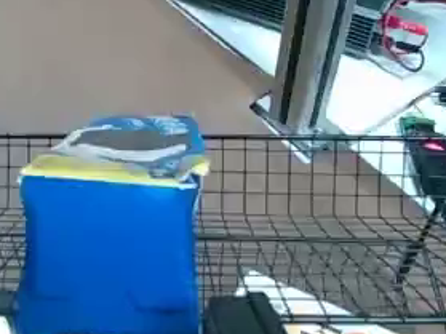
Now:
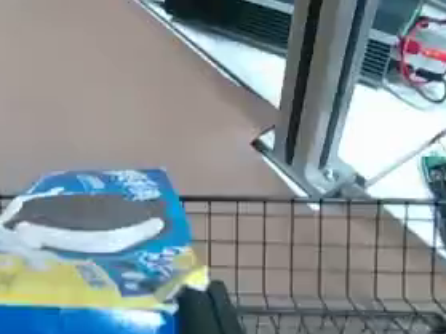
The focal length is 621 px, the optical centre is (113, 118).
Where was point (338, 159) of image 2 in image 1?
[326, 119]
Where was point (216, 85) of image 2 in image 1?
[217, 56]
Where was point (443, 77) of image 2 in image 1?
[420, 49]
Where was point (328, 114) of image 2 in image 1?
[317, 80]
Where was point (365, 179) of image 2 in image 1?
[349, 137]
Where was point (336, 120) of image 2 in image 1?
[324, 85]
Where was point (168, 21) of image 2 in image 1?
out of view
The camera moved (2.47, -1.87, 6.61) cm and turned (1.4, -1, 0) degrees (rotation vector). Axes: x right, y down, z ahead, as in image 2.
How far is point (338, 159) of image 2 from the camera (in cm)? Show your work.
Same point in image 1: (326, 119)
Lens distortion: small
Corrected for the turn = (326, 119) rotated by (-1.4, 1, 0) degrees = (338, 134)
Disparity in y = 134 - 159 = -25 px
Pixels from centre = 134 - 118 = 16 px
Depth = (focal length × move down - pixels from centre × move ahead) / disparity = (621 × (-1.87) - 16 × 6.61) / (-25) = (-1161.27 - 105.76) / (-25) = -1267.03 / (-25) = 50.7 cm
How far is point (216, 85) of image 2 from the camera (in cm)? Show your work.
Same point in image 1: (217, 56)
Lens distortion: small
Corrected for the turn = (217, 56) rotated by (-1.4, 1, 0) degrees = (228, 71)
Disparity in y = 71 - 85 = -14 px
Pixels from centre = 71 - 118 = -47 px
Depth = (focal length × move down - pixels from centre × move ahead) / disparity = (621 × (-1.87) - (-47) × 6.61) / (-14) = (-1161.27 - (-310.67)) / (-14) = -850.6 / (-14) = 60.8 cm
